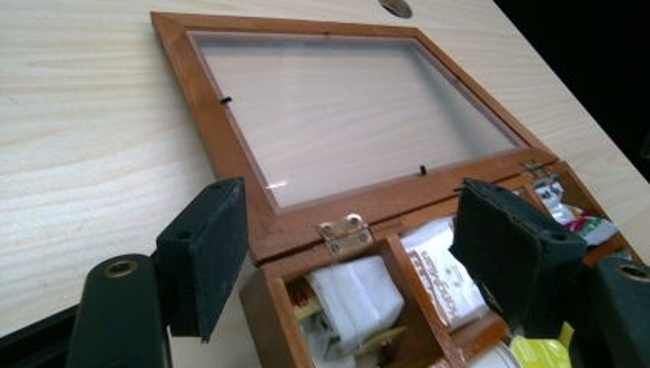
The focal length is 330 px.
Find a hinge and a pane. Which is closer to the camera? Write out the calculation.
Hinge: at (345, 233), depth ≈ 15.3 cm
Pane: at (353, 111), depth ≈ 27.3 cm
Depths: 15.3 < 27.3
Closer: hinge
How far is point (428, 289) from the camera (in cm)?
17.4
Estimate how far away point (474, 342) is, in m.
0.15
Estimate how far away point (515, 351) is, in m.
0.17
